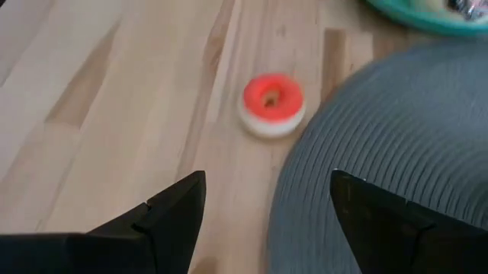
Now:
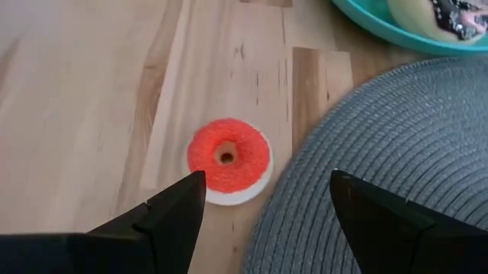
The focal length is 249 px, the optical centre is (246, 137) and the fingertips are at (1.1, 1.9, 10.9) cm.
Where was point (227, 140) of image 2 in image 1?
[272, 88]
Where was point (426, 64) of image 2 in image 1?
[438, 45]
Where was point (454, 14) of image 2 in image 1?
[459, 0]
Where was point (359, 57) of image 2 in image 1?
[380, 37]
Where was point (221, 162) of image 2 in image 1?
[266, 103]
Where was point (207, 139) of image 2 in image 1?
[257, 86]
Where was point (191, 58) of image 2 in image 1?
[243, 35]
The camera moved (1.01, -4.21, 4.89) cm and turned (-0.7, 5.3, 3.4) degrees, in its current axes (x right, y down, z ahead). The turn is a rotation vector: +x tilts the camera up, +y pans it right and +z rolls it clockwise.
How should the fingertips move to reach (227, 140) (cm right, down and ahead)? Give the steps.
Same point in image 1: (272, 88)
Lens distortion: small
Without the rotation = (272, 88) rotated by (0.7, -5.3, -3.4) degrees = (246, 84)
Shift in y = 84 - 140 = -56 px
Pixels from centre = 84 - 137 = -53 px
Depth = (focal length · move down - pixels from centre · move ahead) / shift = (249 · (-4.21) - (-53) · 4.89) / (-56) = (-1048.29 - (-259.17)) / (-56) = -789.12 / (-56) = 14.1 cm
Right of the camera = (x - centre x) · depth / focal length = (227 - 246) · 14.1 / 249 = -1.1 cm
Down from the camera = (y - centre y) · depth / focal length = (140 - 137) · 14.1 / 249 = 0.2 cm
Offset = (right, down, depth) - fingertips = (-1.1, 0.2, 14.1) - (1.1, 1.9, 10.9) = (-2.2, -1.7, 3.2) cm
Between the fingers? no
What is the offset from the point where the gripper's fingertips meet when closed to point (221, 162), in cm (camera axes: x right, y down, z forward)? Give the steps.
Same point in image 1: (266, 103)
Lens distortion: small
Without the rotation = (266, 103) rotated by (0.7, -5.3, -3.4) degrees = (241, 100)
Shift in y = 100 - 162 = -62 px
Pixels from centre = 100 - 137 = -37 px
Depth = (focal length · move down - pixels from centre · move ahead) / shift = (249 · (-4.21) - (-37) · 4.89) / (-62) = (-1048.29 - (-180.93)) / (-62) = -867.36 / (-62) = 14.0 cm
Right of the camera = (x - centre x) · depth / focal length = (221 - 246) · 14.0 / 249 = -1.4 cm
Down from the camera = (y - centre y) · depth / focal length = (162 - 137) · 14.0 / 249 = 1.4 cm
Offset = (right, down, depth) - fingertips = (-1.4, 1.4, 14.0) - (1.1, 1.9, 10.9) = (-2.5, -0.5, 3.1) cm
Between the fingers? no
